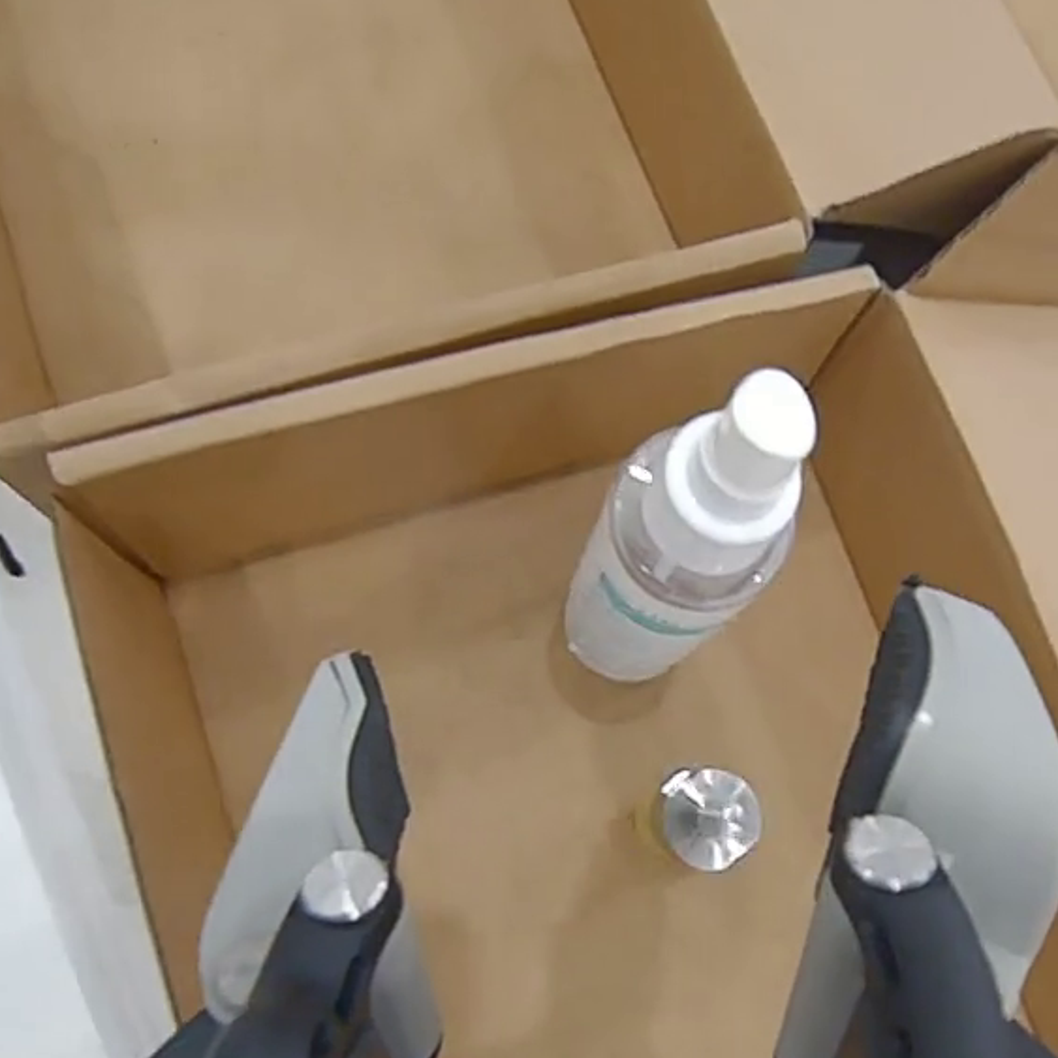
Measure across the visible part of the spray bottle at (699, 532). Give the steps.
Actual span: about 3.9 cm
Opposite edges: (626, 459), (759, 592)
Span in the image = sqrt((759 - 626)^2 + (592 - 459)^2) = 188 px
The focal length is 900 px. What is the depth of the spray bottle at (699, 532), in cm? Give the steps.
Distance from the camera = focal length * actual span / span in the image = 900 * 3.9 / 188 = 18.7 cm
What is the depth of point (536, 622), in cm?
27.4
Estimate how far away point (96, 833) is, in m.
0.16
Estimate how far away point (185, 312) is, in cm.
27.2
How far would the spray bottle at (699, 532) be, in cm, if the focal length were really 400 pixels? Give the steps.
Distance from the camera = focal length * actual span / span in the image = 400 * 3.9 / 188 = 8.3 cm
